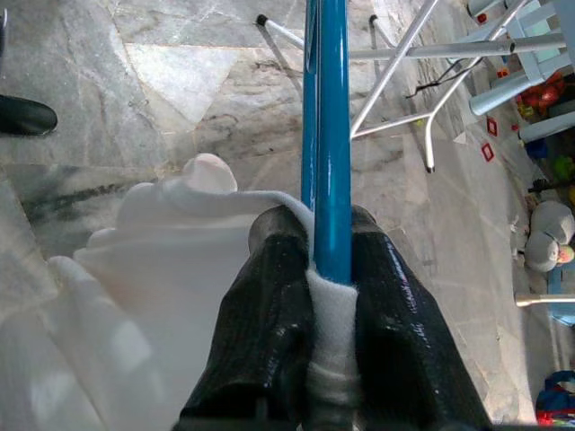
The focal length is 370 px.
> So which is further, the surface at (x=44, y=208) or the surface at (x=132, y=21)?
the surface at (x=132, y=21)
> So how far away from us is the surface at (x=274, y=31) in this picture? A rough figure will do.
1.05 m
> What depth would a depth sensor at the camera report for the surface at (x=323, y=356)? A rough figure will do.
0.06 m
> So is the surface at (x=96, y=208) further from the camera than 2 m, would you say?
no
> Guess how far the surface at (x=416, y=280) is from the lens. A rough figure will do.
0.07 m
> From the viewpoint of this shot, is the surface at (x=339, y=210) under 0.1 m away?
yes
